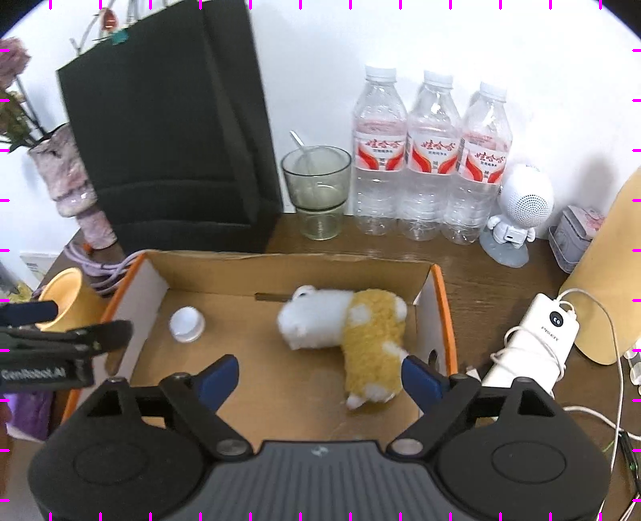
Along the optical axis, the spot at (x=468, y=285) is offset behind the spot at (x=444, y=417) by 27.5 cm.
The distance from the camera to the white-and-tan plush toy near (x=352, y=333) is 25.4 cm.
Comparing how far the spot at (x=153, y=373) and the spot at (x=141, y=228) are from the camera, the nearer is the spot at (x=153, y=373).
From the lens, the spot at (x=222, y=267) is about 31.7 cm away.
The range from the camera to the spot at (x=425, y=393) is 10.8 cm.
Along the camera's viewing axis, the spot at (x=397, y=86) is 27.7 cm out.
